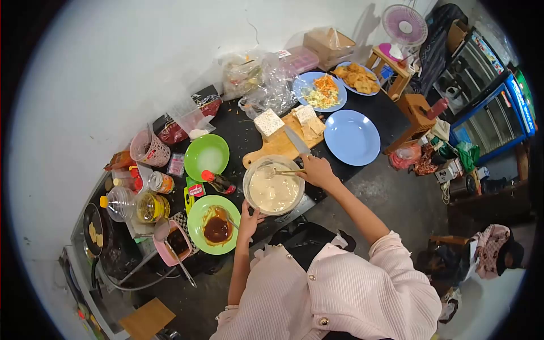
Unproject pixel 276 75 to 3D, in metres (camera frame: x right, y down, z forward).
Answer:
(0.003, -0.362, 0.567)

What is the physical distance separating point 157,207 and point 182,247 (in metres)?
0.165

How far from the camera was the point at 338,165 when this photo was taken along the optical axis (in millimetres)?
590

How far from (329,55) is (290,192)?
61.6cm

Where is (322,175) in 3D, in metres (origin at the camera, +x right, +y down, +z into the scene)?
(0.118, 0.003, 0.431)

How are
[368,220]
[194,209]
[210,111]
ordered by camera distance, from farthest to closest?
1. [210,111]
2. [194,209]
3. [368,220]

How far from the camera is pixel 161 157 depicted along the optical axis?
577 millimetres

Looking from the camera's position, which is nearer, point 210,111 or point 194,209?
point 194,209

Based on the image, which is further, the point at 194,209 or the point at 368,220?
the point at 194,209

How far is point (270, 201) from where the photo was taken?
1.847 feet

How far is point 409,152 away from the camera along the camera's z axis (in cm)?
127.4

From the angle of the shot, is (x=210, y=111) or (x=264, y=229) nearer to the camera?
(x=264, y=229)

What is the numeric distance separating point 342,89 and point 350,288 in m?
0.710

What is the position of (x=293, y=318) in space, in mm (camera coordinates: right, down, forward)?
(23, 182, 163)

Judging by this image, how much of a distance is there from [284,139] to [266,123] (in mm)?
94

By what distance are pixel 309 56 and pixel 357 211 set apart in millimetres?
735

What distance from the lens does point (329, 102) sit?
62.6 cm

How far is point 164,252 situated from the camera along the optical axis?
46.2 cm

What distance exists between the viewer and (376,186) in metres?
1.336

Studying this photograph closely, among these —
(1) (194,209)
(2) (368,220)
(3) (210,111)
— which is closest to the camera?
(2) (368,220)

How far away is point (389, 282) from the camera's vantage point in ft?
0.535

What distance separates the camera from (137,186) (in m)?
0.502

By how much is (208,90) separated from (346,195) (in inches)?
24.47
